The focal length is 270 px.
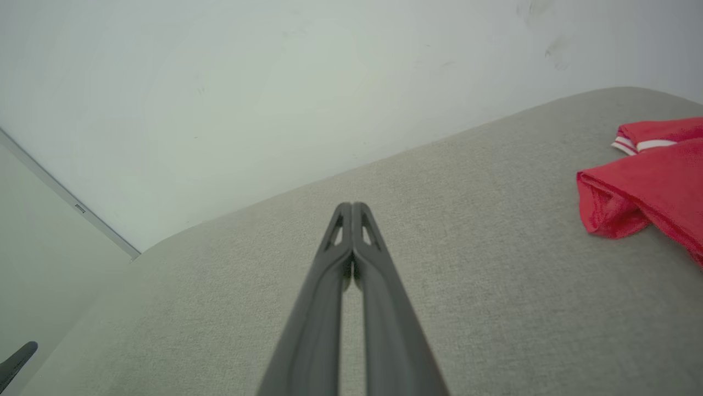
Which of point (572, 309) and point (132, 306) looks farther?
point (132, 306)

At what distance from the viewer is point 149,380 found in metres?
0.296

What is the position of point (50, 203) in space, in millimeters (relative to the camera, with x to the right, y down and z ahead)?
(-1042, 26, 878)

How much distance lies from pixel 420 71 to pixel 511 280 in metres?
0.499

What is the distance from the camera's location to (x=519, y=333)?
0.606ft

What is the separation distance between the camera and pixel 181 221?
3.065ft

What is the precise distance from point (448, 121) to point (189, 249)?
2.074ft

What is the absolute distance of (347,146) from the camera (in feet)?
2.283

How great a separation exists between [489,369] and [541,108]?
39.9 centimetres

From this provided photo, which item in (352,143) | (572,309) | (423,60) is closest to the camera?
(572,309)

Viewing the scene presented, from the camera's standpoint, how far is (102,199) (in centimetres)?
92.3

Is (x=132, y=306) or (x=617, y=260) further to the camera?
(x=132, y=306)

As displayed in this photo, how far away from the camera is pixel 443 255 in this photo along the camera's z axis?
10.09 inches

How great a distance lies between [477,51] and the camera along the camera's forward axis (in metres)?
0.544

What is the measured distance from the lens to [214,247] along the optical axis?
48.5 centimetres

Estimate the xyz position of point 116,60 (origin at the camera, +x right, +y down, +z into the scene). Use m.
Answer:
(-0.582, -0.334, 0.637)

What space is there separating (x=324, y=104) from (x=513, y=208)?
497mm

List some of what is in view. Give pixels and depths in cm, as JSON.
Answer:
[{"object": "garment", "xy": [648, 182], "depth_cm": 19.3}]
